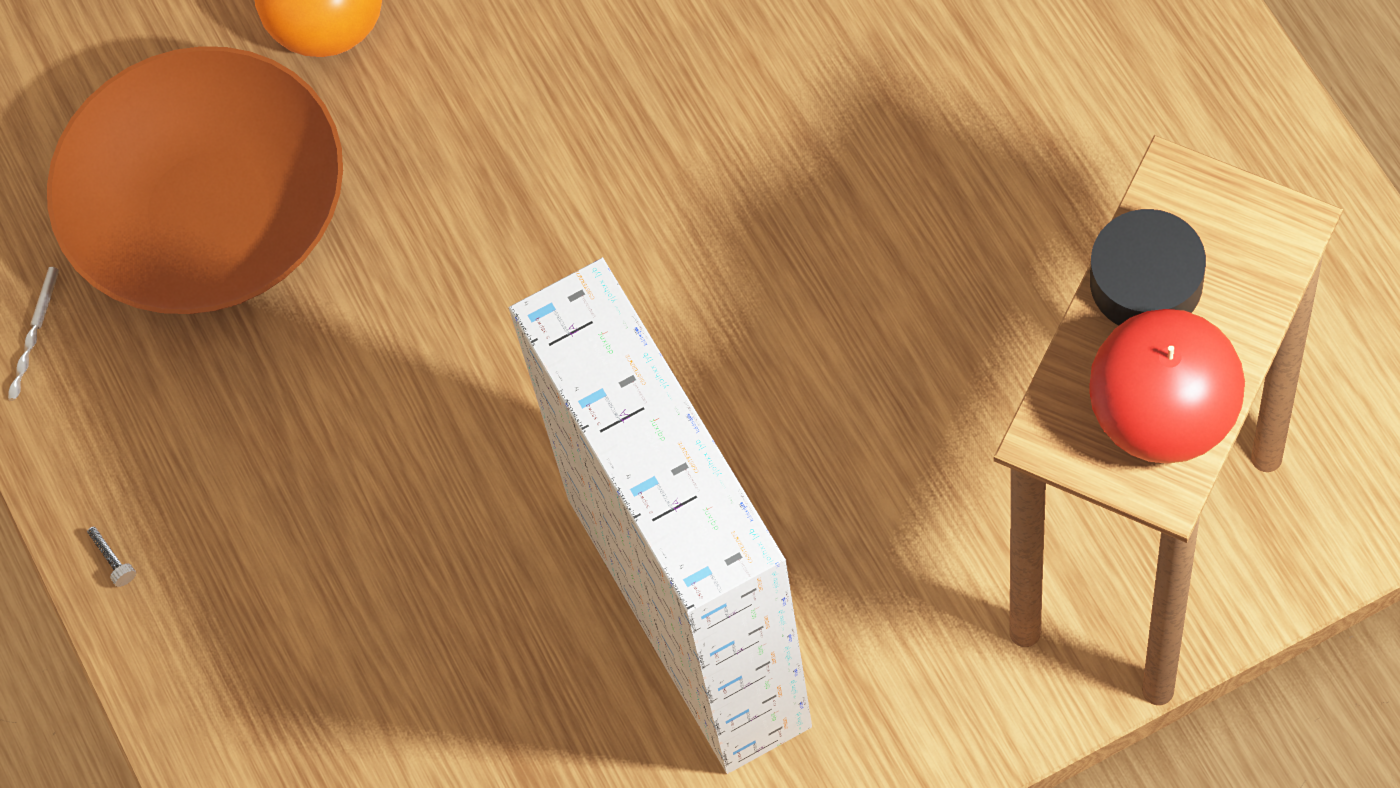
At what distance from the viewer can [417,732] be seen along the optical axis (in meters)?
1.94

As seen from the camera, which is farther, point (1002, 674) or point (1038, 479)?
point (1002, 674)

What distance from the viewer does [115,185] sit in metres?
2.08

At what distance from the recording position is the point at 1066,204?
2.04m

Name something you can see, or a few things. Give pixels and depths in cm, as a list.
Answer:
- bowl [194,180]: 208.9 cm
- box [666,514]: 169.4 cm

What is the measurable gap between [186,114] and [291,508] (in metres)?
0.27

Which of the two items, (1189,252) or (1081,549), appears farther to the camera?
(1081,549)

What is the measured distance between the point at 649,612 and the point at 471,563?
0.516ft

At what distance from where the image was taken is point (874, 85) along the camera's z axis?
2.08 m

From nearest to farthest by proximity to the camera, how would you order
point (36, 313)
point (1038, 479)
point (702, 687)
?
point (1038, 479), point (702, 687), point (36, 313)

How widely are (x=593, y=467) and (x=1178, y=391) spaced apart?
318mm

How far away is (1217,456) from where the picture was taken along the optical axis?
1654 millimetres

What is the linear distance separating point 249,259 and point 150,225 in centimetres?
6.7

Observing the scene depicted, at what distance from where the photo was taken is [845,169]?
6.762ft

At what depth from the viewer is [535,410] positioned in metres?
2.01

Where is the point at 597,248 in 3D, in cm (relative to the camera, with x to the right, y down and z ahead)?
(-6.1, -8.7, 205.3)

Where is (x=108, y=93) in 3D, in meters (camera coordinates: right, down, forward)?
(-0.359, -0.182, 2.078)

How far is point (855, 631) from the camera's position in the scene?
6.377 ft
